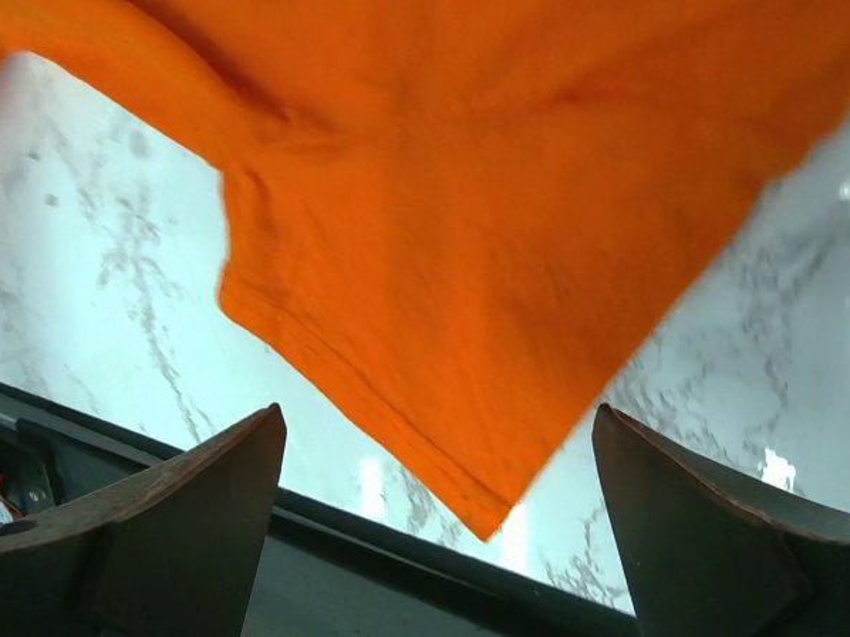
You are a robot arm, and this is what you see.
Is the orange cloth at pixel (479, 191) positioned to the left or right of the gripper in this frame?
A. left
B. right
B
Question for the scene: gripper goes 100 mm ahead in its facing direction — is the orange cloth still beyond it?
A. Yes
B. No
B
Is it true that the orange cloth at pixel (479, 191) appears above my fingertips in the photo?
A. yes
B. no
A
